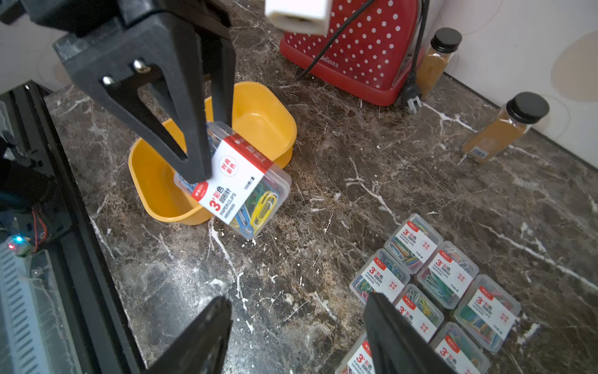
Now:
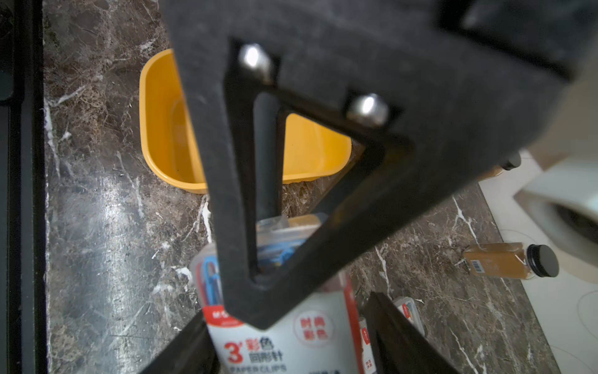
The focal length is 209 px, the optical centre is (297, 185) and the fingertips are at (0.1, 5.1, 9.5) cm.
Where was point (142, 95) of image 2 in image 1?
[133, 174]
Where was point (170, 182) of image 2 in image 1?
[174, 220]
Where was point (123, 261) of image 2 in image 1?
[172, 294]
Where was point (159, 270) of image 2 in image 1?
[198, 289]
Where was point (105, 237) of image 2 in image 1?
[155, 283]
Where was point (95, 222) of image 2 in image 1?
[145, 277]
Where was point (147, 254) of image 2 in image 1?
[185, 282]
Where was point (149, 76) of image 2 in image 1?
[134, 160]
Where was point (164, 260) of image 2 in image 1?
[199, 280]
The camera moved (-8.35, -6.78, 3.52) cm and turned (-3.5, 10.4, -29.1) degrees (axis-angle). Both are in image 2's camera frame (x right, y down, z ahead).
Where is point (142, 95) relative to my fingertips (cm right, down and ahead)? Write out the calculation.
Match in image 1: (133, 174)
Lens distortion: small
Without the rotation = (133, 174) rotated by (3.5, -10.4, 29.1) degrees = (95, 54)
Shift in x = 95 − 142 = -47 px
Pixels from centre = 95 − 297 = -202 px
Depth = (focal length × move right − pixels from centre × move ahead) / shift = (209 × (-8.35) − (-202) × 3.52) / (-47) = (-1745.15 − (-711.04)) / (-47) = -1034.11 / (-47) = 22.0 cm
Right of the camera ≈ -16.4 cm
Down from the camera ≈ -8.9 cm
From the fingertips = (right, down, depth) − fingertips = (-16.4, -8.9, 22.0) − (0.1, 5.1, 9.5) = (-16.5, -14.0, 12.5) cm
Between the fingers? no
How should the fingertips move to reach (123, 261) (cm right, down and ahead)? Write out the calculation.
Match in image 1: (172, 294)
Lens distortion: small, but non-square pixels can throw off triangulation
Depth ≈ 22.8 cm
Right of the camera ≈ -19.1 cm
Down from the camera ≈ 7.7 cm
From the fingertips = (right, down, depth) − fingertips = (-19.1, 7.7, 22.8) − (0.1, 5.1, 9.5) = (-19.2, 2.6, 13.3) cm
Between the fingers? no
